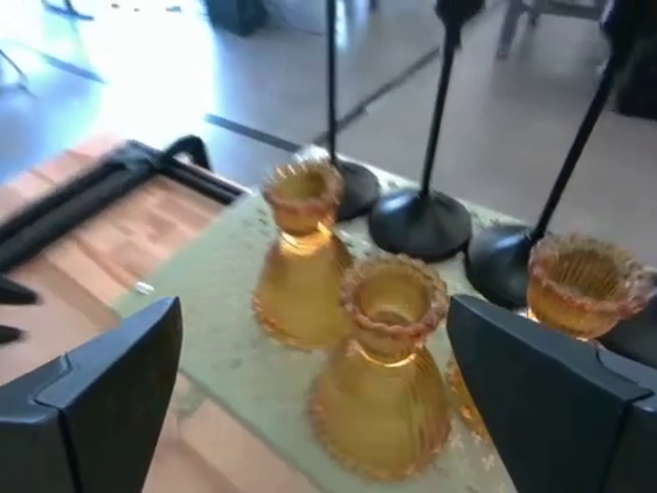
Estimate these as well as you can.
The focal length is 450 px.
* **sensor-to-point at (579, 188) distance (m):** 1.89
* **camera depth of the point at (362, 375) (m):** 0.19
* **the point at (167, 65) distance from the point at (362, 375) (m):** 3.23
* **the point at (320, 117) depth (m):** 2.35
